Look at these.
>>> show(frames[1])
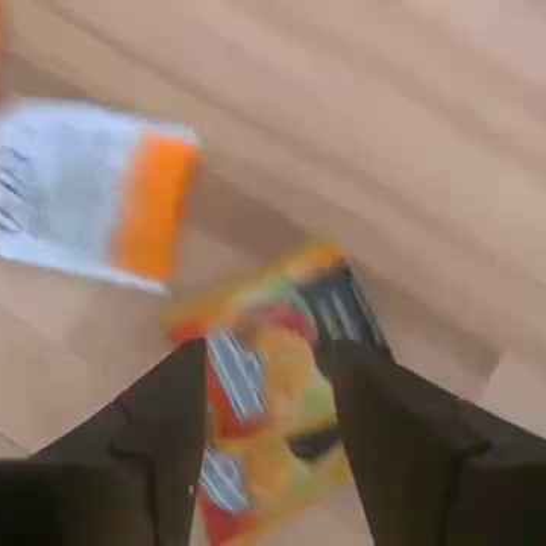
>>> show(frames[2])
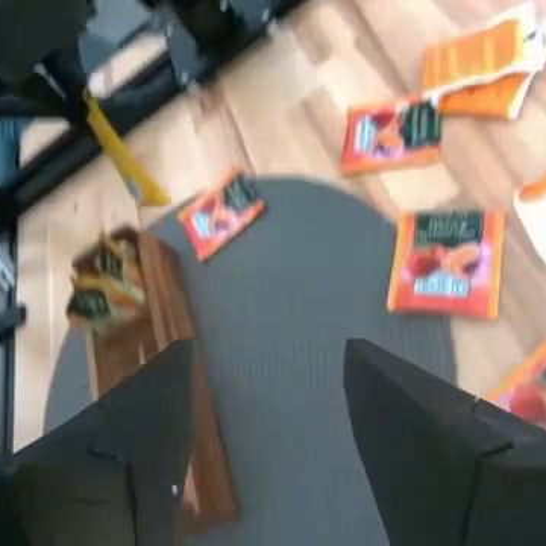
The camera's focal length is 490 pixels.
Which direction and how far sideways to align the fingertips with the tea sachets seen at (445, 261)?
right 132 mm

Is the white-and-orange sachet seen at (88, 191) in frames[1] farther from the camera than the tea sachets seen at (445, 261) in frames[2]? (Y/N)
N

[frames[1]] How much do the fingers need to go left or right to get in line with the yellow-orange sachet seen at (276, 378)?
right 8 mm

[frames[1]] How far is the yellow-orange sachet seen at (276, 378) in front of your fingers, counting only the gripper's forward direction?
65 mm

